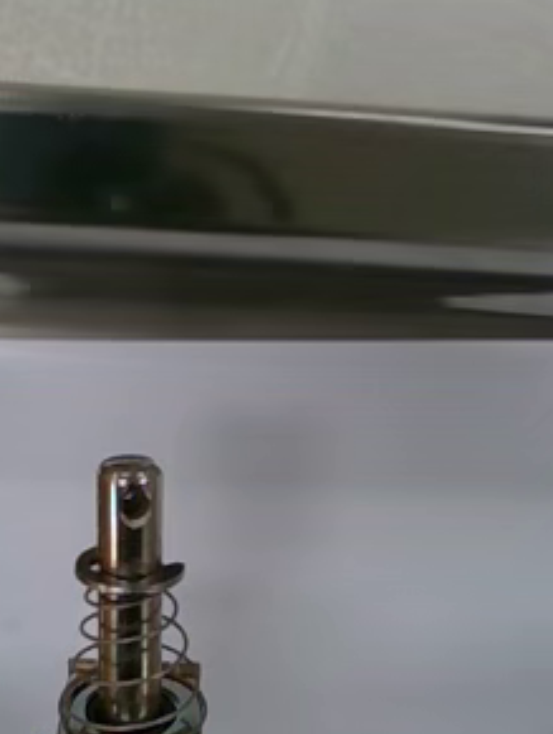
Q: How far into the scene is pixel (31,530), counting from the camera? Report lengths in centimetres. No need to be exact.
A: Estimated at 12 cm.
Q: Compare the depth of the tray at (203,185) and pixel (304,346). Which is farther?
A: It's pixel (304,346).
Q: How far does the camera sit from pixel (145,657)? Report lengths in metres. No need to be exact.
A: Around 0.09 m.
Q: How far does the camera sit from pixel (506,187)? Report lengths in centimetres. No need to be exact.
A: 10 cm.
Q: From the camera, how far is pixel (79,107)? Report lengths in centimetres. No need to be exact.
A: Looks like 9 cm.
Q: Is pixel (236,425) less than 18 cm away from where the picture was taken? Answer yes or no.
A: Yes.
